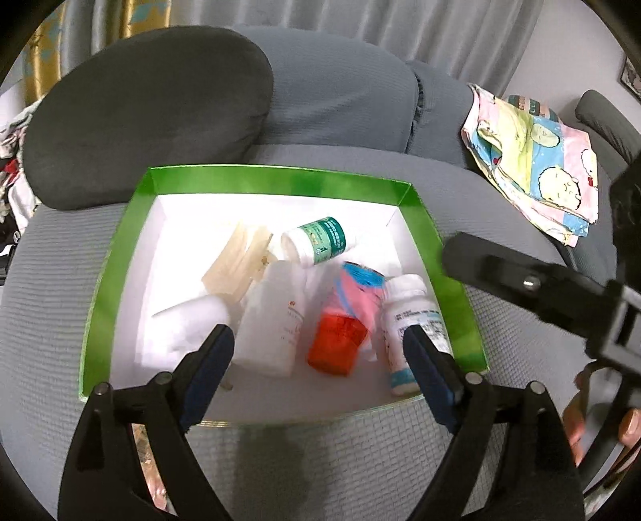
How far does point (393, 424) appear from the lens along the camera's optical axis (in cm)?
16.3

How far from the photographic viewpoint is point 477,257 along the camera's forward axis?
0.074 m

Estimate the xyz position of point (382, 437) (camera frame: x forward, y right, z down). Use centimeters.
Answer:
(15.5, 4.8, 13.8)

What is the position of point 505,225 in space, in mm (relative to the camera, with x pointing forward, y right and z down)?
(416, 393, -81)

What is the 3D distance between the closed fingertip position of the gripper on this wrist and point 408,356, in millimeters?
50

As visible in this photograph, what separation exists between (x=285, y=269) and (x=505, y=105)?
34.69 inches

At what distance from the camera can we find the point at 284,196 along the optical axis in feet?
0.752

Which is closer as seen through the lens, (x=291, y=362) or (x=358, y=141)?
(x=291, y=362)

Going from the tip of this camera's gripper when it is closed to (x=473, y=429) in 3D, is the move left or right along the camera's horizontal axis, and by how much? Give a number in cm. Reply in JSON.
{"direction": "right", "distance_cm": 4.2}

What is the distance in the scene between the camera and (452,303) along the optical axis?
18.0cm

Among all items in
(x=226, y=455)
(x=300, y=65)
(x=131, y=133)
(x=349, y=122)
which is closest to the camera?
(x=226, y=455)

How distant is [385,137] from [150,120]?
0.432 m

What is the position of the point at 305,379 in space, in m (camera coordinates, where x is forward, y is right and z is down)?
(0.173, -0.012, 0.089)

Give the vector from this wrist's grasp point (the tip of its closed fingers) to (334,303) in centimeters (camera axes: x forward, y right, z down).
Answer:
(3.7, 0.9, -0.7)

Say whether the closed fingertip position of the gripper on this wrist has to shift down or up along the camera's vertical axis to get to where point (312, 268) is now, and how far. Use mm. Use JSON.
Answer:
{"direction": "up", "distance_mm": 29}

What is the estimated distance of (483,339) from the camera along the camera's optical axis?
9.05 inches

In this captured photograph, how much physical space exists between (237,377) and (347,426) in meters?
0.091

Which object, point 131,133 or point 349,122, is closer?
point 131,133

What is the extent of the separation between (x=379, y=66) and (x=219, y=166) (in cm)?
41.4

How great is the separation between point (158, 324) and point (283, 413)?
0.106 meters

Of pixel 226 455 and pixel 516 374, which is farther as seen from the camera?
pixel 516 374

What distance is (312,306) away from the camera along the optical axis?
0.690 ft

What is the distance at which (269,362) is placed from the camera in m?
0.141

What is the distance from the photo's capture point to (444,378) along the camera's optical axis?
7.0 cm

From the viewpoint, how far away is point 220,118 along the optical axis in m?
0.205

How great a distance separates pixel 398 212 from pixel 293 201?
4.45 inches

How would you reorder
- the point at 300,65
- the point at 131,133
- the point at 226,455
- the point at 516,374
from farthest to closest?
the point at 300,65
the point at 516,374
the point at 131,133
the point at 226,455
